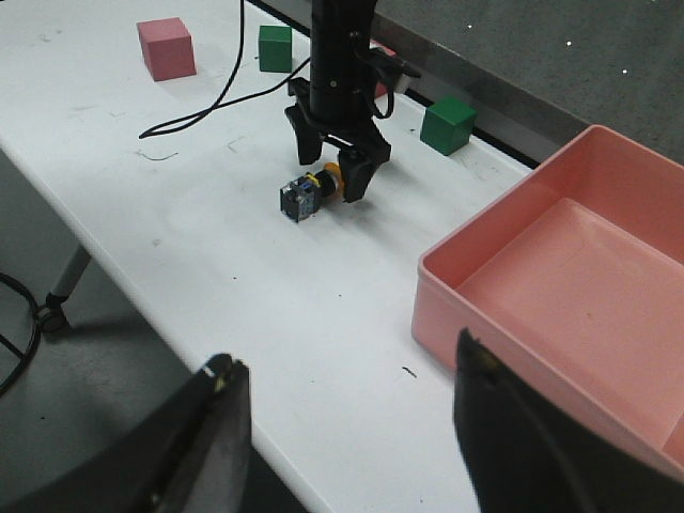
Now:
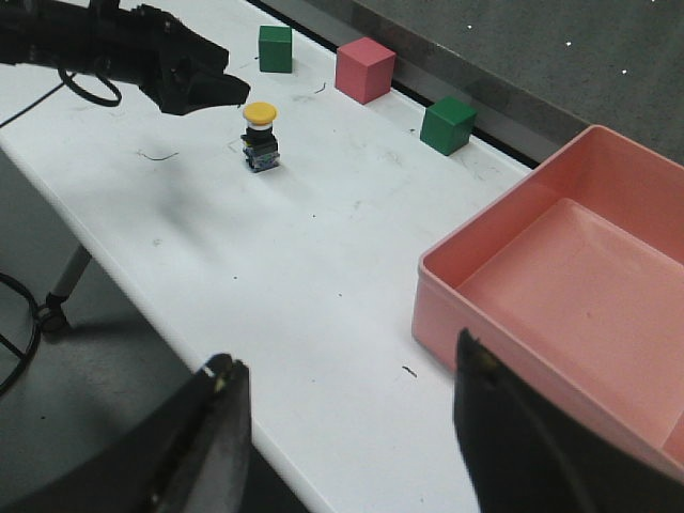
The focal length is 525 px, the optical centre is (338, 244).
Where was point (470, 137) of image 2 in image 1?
[471, 137]
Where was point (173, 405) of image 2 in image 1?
on the gripper
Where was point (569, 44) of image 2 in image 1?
[569, 44]
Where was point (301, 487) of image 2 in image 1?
[301, 488]
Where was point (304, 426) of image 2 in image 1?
[303, 427]
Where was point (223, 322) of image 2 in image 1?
[223, 322]
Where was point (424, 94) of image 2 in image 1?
[425, 94]
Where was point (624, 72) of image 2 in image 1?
[625, 72]
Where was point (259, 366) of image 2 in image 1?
[258, 366]
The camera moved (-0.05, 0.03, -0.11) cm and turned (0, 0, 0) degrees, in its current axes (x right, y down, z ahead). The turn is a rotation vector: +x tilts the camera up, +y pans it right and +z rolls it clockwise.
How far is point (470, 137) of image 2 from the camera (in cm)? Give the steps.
In image 1: (471, 137)
Lens distortion: small
Without the rotation = (471, 137) rotated by (0, 0, 0) degrees = (471, 137)
Shift in x = 471 - 470 = 1 px, too small to triangulate
Estimated depth ~ 71.8 cm
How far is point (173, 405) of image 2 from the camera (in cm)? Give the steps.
In image 1: it moves with the camera, so can't triangulate
Estimated depth ~ 8.9 cm
